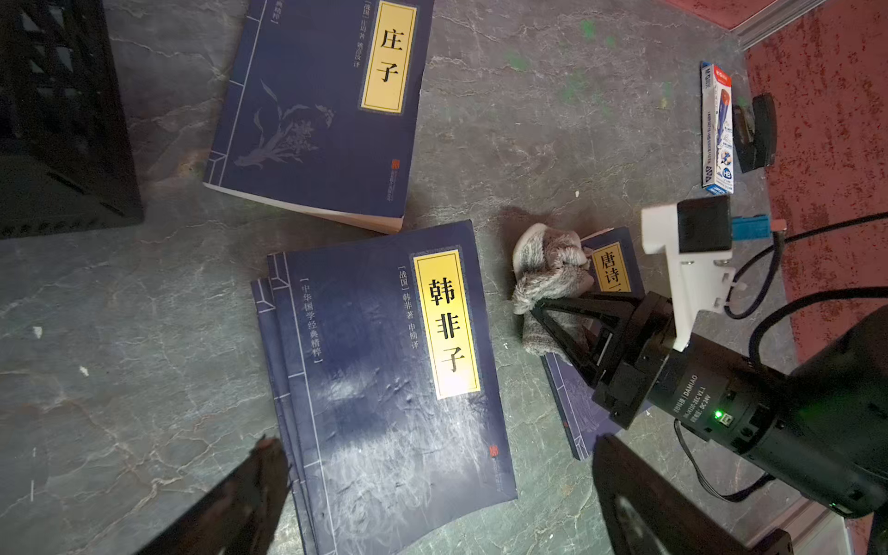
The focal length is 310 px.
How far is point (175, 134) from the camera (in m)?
0.20
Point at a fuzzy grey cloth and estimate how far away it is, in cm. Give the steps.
Position in the image: (550, 262)
Edges: (515, 289), (586, 290)
Size in pixels = √((586 − 515)² + (290 − 289)²) = 71 px
True size ≈ 6.1 cm
Distance = focal length × true size / size in pixels = 310 × 6.1 / 71 = 26.6 cm
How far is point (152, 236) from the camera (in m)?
0.19
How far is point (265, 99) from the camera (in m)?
0.22
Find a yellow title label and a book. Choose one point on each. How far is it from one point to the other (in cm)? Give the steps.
Yellow title label: pixel (439, 270), depth ≈ 20.2 cm
Book: pixel (312, 143), depth ≈ 22.4 cm
Gap across the image ≈ 12.5 cm
Depth gap = 22.4 − 20.2 = 2.2 cm
Distance = √(gap across the image² + depth gap²) = √(12.5² + 2.2²) = 12.7 cm
